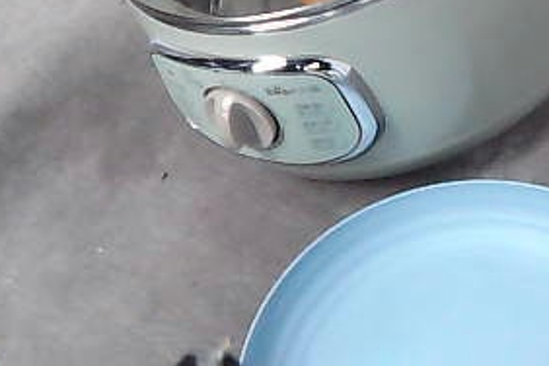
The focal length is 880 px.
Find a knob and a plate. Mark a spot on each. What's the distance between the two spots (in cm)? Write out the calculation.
Knob: at (238, 117), depth ≈ 41.2 cm
Plate: at (489, 347), depth ≈ 39.1 cm
Offset in the image plane ≈ 15.2 cm
Depth offset = 41.2 − 39.1 = 2.1 cm
Total distance = √(offset in the image plane² + depth offset²) = √(15.2² + 2.1²) = 15.3 cm
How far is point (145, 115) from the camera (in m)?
0.58
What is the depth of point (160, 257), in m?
0.51
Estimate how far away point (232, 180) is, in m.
0.52
